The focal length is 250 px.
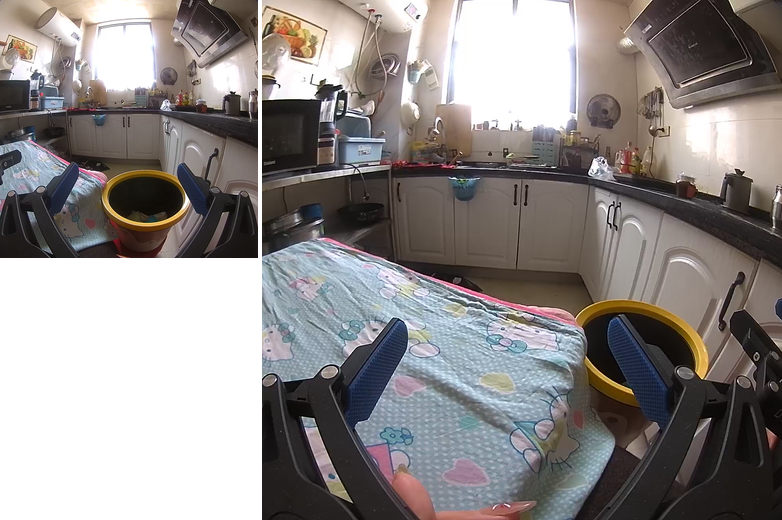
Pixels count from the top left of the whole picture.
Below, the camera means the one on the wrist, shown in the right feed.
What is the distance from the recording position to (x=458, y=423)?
0.18m

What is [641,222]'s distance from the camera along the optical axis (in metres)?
0.80

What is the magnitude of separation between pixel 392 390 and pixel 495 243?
4.554 ft

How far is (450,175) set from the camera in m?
1.39

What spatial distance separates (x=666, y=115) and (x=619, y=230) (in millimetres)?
1110

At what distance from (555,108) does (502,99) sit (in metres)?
0.46

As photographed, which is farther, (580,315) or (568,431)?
(580,315)

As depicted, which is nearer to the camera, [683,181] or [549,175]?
[683,181]

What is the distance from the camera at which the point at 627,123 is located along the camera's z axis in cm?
174.0

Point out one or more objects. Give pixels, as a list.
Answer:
- microwave (271,138)

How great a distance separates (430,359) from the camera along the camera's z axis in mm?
254

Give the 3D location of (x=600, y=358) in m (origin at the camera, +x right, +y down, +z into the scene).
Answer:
(0.183, 0.224, 0.512)

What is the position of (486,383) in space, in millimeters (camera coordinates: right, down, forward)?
(-36, 129, 234)

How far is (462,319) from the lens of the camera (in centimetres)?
33.6

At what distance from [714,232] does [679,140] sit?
3.956ft

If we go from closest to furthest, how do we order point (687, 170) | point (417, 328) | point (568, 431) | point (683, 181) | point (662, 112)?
point (568, 431) → point (417, 328) → point (683, 181) → point (687, 170) → point (662, 112)

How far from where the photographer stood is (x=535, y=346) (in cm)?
29.6

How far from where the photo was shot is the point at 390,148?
1.53m
